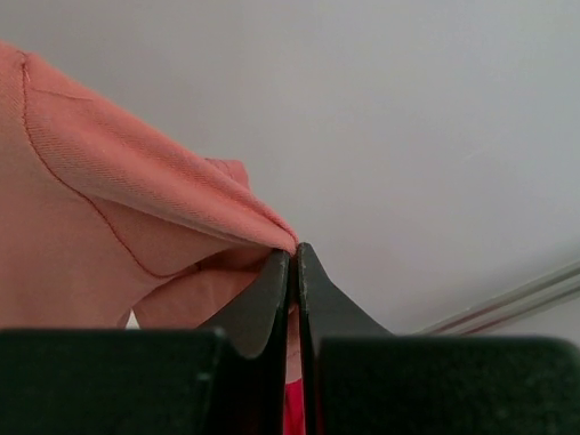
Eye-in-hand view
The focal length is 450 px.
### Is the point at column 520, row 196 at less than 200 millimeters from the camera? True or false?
False.

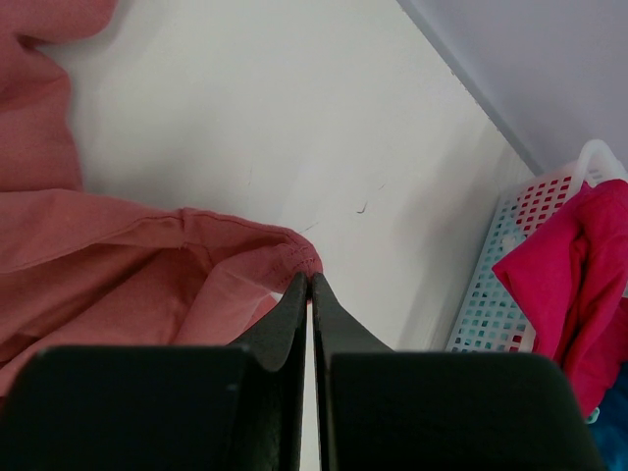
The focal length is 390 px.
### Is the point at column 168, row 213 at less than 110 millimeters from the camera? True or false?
False.

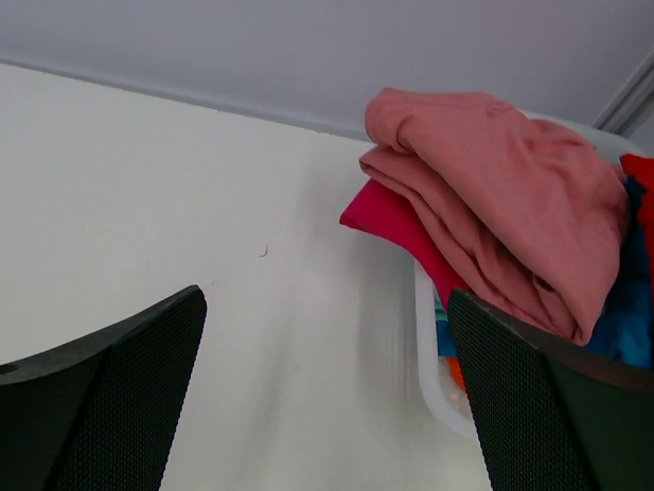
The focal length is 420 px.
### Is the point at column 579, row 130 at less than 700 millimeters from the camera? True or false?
True.

